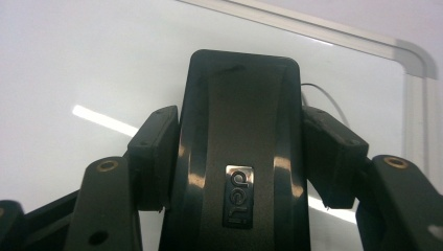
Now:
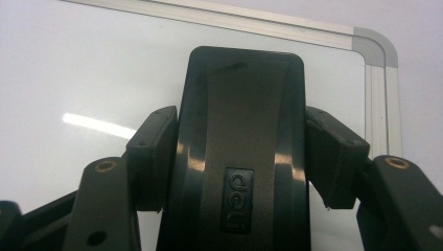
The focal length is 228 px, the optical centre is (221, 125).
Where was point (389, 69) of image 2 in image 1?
[429, 80]
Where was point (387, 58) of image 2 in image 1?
[427, 70]
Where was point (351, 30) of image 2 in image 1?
[393, 42]
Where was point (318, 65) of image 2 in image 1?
[359, 69]
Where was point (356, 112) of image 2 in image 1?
[395, 116]
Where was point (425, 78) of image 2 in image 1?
out of view
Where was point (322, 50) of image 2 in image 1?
[364, 57]
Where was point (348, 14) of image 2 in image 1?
[388, 28]
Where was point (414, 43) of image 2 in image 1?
out of view
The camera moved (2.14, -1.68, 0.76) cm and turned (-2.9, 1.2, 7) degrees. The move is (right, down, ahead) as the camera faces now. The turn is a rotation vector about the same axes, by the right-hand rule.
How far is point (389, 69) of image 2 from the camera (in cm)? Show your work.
Same point in image 1: (429, 80)
Lens distortion: small
Corrected for the turn = (429, 80) rotated by (2.9, -1.2, -7) degrees = (416, 44)
Shift in x = 416 - 389 = 27 px
Pixels from centre = 416 - 221 = 195 px
Depth = (focal length · move right - pixels from centre · move ahead) / shift = (228 · 2.14 - 195 · 0.76) / 27 = (487.92 - 148.2) / 27 = 339.72 / 27 = 12.6 cm
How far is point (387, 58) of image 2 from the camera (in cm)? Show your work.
Same point in image 1: (427, 70)
Lens distortion: small
Corrected for the turn = (427, 70) rotated by (2.9, -1.2, -7) degrees = (413, 34)
Shift in x = 413 - 387 = 26 px
Pixels from centre = 413 - 221 = 192 px
Depth = (focal length · move right - pixels from centre · move ahead) / shift = (228 · 2.14 - 192 · 0.76) / 26 = (487.92 - 145.92) / 26 = 342 / 26 = 13.2 cm
